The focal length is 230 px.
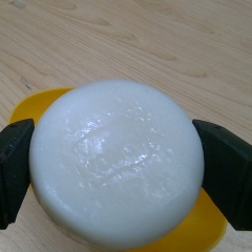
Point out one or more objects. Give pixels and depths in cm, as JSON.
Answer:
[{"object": "shallow yellow dish", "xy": [207, 225], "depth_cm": 11.4}]

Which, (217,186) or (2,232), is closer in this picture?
(217,186)

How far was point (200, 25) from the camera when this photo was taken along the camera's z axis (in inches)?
10.24

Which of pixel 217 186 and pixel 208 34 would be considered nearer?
pixel 217 186

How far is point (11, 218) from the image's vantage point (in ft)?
0.221

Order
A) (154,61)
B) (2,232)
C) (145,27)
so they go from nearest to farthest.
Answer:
(2,232) < (154,61) < (145,27)

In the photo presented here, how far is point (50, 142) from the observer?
7.6 cm

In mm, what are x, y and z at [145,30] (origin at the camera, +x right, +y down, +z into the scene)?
(20, -104, 252)

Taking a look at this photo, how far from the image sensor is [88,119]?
80mm

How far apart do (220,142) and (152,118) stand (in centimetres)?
2.5

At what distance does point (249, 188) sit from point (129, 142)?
0.038 meters

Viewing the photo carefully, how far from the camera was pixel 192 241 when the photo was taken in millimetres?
110

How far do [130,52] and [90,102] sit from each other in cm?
16.5

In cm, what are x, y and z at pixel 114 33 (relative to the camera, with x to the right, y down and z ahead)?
(-1.3, -10.0, 24.6)

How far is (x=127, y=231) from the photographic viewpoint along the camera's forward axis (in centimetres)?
6.8

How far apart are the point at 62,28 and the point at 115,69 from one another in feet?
0.270

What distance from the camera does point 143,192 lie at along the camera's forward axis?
0.072m

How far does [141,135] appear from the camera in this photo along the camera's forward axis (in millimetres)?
80
